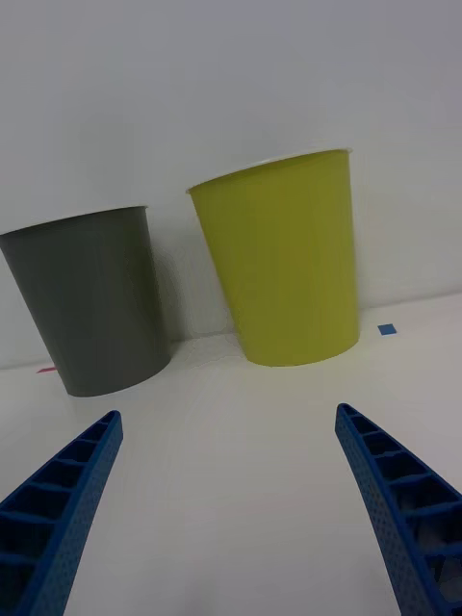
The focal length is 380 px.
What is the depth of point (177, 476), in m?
0.30
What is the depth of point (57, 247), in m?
0.44
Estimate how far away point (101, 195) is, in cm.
61.3
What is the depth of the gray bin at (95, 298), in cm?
48.6
